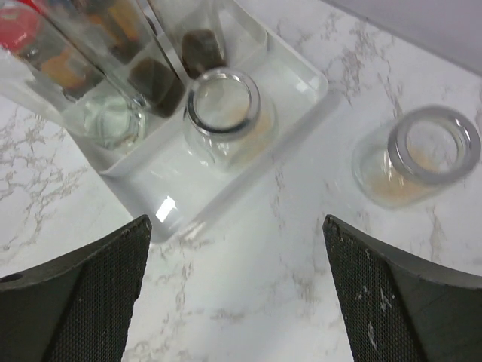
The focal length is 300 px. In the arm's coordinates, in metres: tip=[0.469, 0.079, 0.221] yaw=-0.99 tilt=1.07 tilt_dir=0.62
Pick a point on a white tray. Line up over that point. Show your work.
White tray: pixel (161, 181)
Spot straight below the gripper: (251, 233)
Gap right in the image ≈ -0.113 m
Gap up in the image ≈ 0.065 m
Image right, in the arm's axes = (cos(yaw), sin(yaw)) = (cos(-0.99), sin(-0.99)) = (0.549, -0.836)
Image up, in the arm's axes = (-sin(yaw), cos(yaw)) = (0.836, 0.549)
Move = gap right × image right + gap up × image up = -0.113 × (0.549, -0.836) + 0.065 × (0.836, 0.549) = (-0.008, 0.130) m
Goal = tip + move = (0.469, 0.079) + (-0.008, 0.130) = (0.461, 0.209) m
Length of the move = √((-0.008)² + 0.130²) = 0.130 m
Lined up already (within 0.02 m)? 0.130 ≥ 0.02, so no
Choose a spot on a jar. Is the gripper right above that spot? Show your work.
Jar: pixel (416, 156)
Spot straight below the gripper: (251, 233)
Gap right in the image ≈ 0.146 m
Gap up in the image ≈ 0.060 m
Image right, in the arm's axes = (cos(yaw), sin(yaw)) = (cos(-0.99), sin(-0.99)) = (0.549, -0.836)
Image up, in the arm's axes = (-sin(yaw), cos(yaw)) = (0.836, 0.549)
Move = gap right × image right + gap up × image up = 0.146 × (0.549, -0.836) + 0.060 × (0.836, 0.549) = (0.130, -0.089) m
Goal = tip + move = (0.469, 0.079) + (0.130, -0.089) = (0.599, -0.010) m
Length of the move = √(0.130² + (-0.089)²) = 0.158 m
Lined up (within 0.02 m)? 0.158 ≥ 0.02, so no
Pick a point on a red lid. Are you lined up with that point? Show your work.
Red lid: pixel (19, 20)
Spot straight below the gripper: (251, 233)
Gap right in the image ≈ -0.204 m
Gap up in the image ≈ 0.189 m
Image right, in the arm's axes = (cos(yaw), sin(yaw)) = (cos(-0.99), sin(-0.99)) = (0.549, -0.836)
Image up, in the arm's axes = (-sin(yaw), cos(yaw)) = (0.836, 0.549)
Move = gap right × image right + gap up × image up = -0.204 × (0.549, -0.836) + 0.189 × (0.836, 0.549) = (0.046, 0.274) m
Goal = tip + move = (0.469, 0.079) + (0.046, 0.274) = (0.515, 0.353) m
Length of the move = √(0.046² + 0.274²) = 0.278 m
Lined up (within 0.02 m)? 0.278 ≥ 0.02, so no
